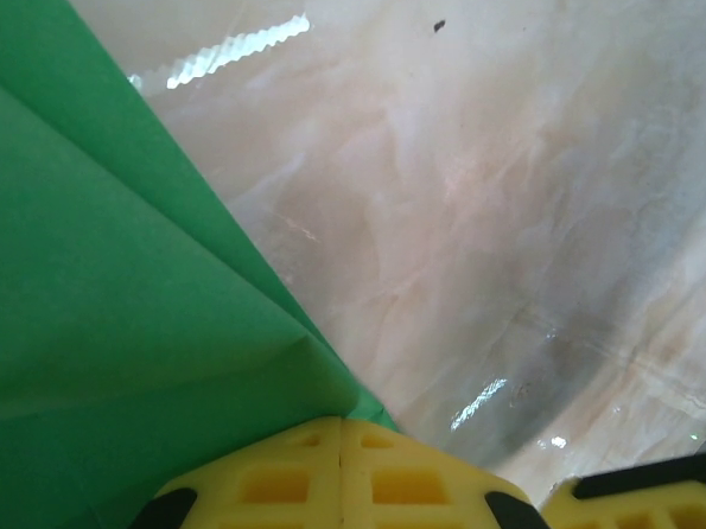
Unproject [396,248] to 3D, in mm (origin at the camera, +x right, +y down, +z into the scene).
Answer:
(8, -3, 88)

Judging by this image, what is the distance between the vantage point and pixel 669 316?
0.195m

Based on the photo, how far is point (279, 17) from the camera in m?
0.061

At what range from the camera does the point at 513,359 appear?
0.128 m

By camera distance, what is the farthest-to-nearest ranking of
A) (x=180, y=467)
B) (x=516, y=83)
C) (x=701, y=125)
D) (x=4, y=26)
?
(x=701, y=125) > (x=516, y=83) > (x=180, y=467) > (x=4, y=26)

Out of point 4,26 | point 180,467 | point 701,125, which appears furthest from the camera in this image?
point 701,125

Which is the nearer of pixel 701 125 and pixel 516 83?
pixel 516 83

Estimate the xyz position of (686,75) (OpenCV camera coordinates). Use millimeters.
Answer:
(94, -53, 134)

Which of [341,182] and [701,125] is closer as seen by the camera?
[341,182]

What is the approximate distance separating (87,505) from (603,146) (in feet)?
0.434

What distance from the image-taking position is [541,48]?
94 mm

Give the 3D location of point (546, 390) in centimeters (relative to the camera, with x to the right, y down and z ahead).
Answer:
(6.1, 4.0, 14.8)

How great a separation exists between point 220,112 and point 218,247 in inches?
0.71

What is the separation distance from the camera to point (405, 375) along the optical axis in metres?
0.102

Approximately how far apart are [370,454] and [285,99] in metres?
0.056

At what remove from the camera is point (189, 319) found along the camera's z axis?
62 mm

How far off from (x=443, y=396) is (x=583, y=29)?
0.087 meters

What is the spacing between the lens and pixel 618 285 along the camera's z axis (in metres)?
0.154

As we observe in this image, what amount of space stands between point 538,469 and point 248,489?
13.2 centimetres

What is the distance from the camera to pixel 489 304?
112mm

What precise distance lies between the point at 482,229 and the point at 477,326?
0.082ft

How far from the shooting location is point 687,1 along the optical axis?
0.398 feet

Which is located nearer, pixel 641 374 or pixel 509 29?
pixel 509 29
